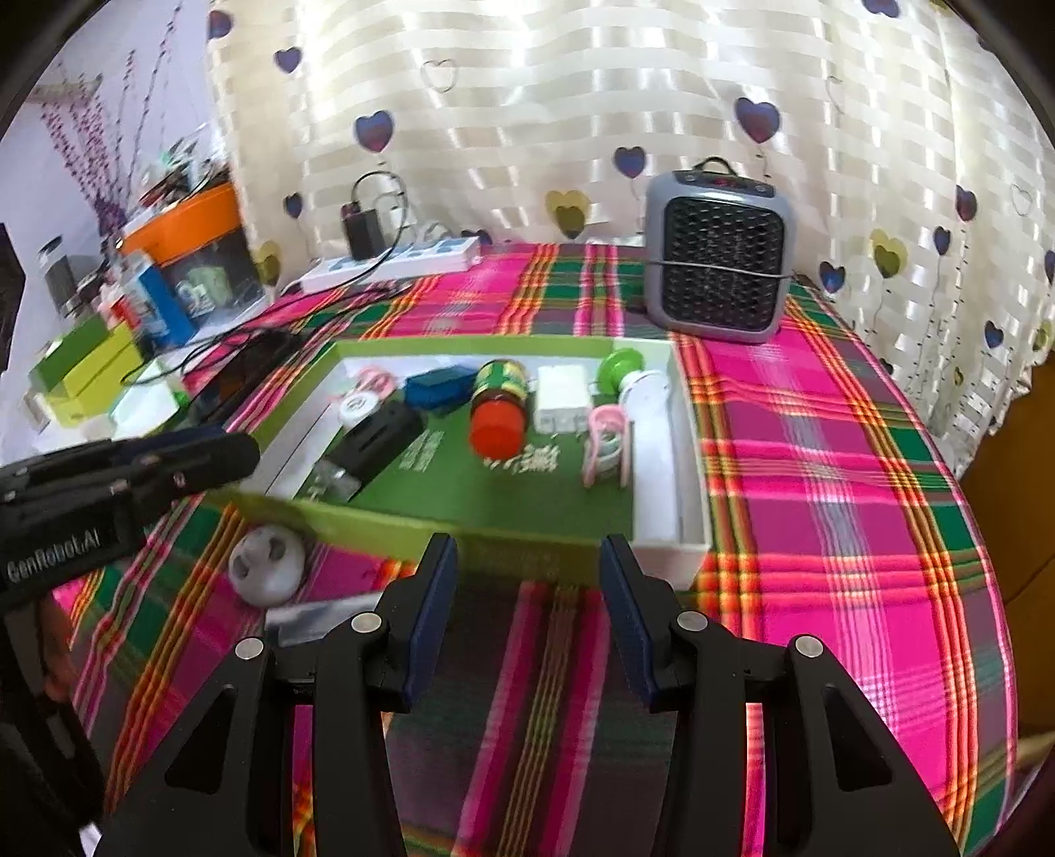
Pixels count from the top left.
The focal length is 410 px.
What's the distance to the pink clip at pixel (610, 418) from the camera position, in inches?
8.3
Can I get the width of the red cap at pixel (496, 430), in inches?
1.1
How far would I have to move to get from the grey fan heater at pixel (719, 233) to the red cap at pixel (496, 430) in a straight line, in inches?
8.2
